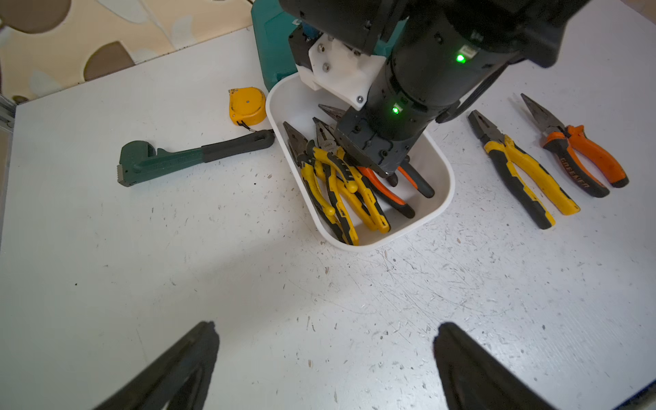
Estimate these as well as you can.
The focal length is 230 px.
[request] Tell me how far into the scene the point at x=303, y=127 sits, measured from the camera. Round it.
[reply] about 36 cm
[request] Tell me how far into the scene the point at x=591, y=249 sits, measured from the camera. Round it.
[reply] about 28 cm
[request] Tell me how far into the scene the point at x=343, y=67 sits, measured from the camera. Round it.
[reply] about 19 cm
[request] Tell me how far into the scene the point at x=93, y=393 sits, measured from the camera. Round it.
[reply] about 25 cm
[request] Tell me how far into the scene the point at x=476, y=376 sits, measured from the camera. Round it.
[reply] about 7 cm
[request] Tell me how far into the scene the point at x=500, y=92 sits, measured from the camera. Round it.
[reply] about 37 cm
